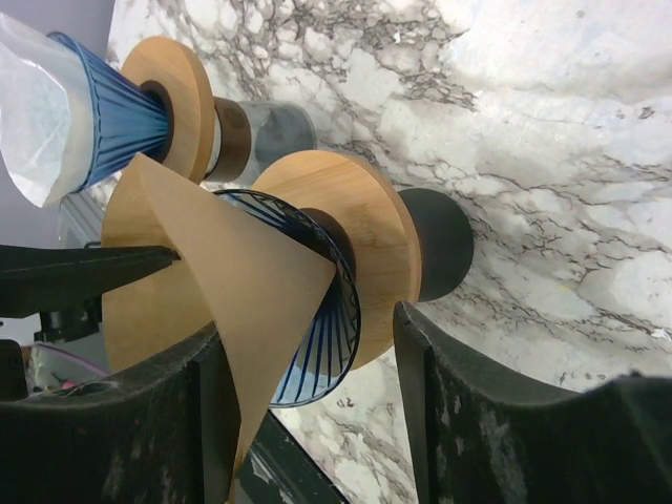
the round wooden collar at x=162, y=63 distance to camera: 28.2cm
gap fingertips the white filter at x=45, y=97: 20.2cm
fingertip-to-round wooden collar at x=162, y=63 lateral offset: 11.5cm to the left
